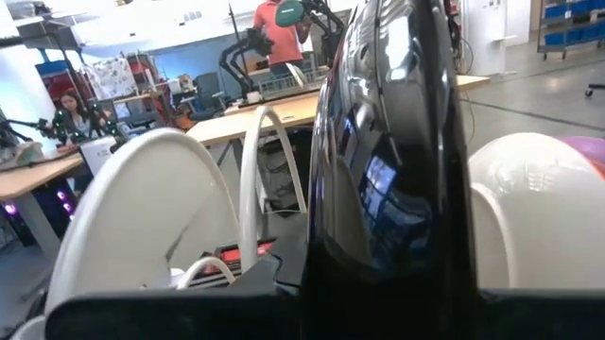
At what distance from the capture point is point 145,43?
15.304 ft

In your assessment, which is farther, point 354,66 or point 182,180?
point 182,180

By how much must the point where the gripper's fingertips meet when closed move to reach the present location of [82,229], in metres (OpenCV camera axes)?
(-0.095, 0.003, 0.006)

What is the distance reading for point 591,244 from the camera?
143 millimetres

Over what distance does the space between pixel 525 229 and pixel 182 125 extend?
5.412 m

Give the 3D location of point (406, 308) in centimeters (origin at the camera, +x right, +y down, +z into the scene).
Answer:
(2.0, 2.7, 6.1)

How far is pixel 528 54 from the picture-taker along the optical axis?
501.0 centimetres

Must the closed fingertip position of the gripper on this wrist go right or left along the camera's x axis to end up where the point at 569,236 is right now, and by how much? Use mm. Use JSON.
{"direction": "right", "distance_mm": 119}

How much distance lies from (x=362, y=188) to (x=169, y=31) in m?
5.422

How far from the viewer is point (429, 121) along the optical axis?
2.50 inches

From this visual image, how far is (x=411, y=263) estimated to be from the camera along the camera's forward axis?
62mm

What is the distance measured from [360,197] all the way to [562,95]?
4.594 m

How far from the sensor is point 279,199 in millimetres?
2355

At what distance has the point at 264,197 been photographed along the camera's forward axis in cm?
244.5

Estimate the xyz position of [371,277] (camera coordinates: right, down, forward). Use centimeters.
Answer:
(1.4, 2.3, 6.7)

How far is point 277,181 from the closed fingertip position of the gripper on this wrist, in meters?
2.237

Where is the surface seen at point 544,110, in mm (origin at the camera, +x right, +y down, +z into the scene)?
(2540, -670, 3224)

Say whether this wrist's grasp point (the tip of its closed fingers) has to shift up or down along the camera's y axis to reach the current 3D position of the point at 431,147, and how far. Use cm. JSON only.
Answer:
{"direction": "up", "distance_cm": 2.4}

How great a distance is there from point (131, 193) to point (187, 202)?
4.9 centimetres

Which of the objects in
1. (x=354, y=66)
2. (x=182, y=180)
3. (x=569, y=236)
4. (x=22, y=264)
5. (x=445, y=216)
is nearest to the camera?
(x=445, y=216)

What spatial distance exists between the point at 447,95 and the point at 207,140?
1671mm

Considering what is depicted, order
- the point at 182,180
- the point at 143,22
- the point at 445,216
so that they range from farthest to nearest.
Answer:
the point at 143,22 → the point at 182,180 → the point at 445,216

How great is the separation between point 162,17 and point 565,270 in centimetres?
547.7

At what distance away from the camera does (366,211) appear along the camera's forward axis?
0.071 meters

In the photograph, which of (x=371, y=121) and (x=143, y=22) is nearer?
(x=371, y=121)

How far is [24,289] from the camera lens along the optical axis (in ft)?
6.653

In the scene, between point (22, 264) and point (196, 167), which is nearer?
point (196, 167)
